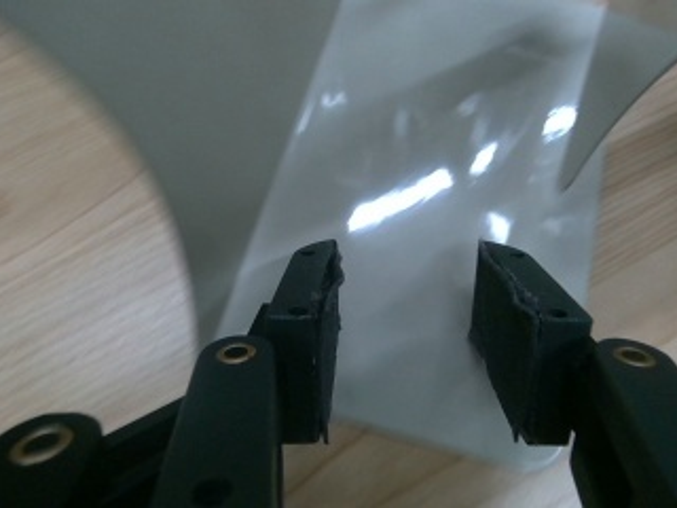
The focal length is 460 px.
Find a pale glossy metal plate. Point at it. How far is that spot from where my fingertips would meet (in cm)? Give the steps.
Where the fingertips would meet: at (403, 285), depth ≈ 11.4 cm
Pale glossy metal plate: at (424, 212), depth ≈ 12.1 cm
Ahead = object depth - fingertip depth = 12.1 - 11.4 = 0.7 cm
Right of the fingertips ≈ 0.6 cm
Down from the fingertips ≈ -1.8 cm
Straight-line distance = √(ahead² + right² + down²) = √(0.7² + 0.6² + (-1.8)²) = 2.0 cm
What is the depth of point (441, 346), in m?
0.110
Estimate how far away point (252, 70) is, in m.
0.136
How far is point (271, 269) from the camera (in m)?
0.116
